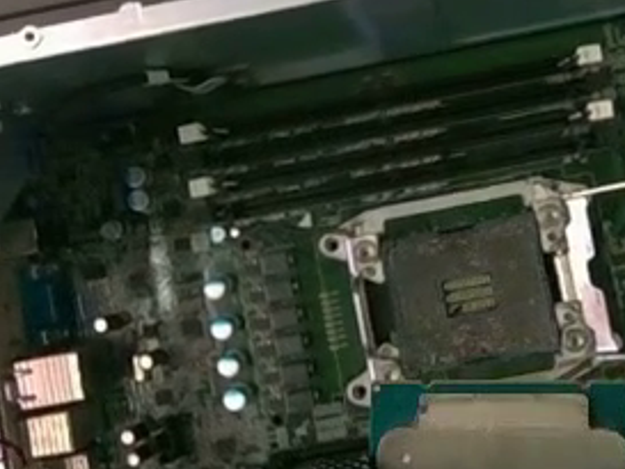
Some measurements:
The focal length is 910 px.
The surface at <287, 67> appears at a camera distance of 0.344 m.
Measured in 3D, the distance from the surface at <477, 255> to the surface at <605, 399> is 0.168 m.
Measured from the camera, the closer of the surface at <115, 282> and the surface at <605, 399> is the surface at <605, 399>.
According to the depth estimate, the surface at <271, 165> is 0.347 m from the camera.
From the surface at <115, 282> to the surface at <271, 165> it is 0.074 m.
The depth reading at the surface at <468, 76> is 0.333 m.
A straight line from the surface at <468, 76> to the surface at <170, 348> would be 0.151 m long.
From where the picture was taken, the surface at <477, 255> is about 0.335 m away.
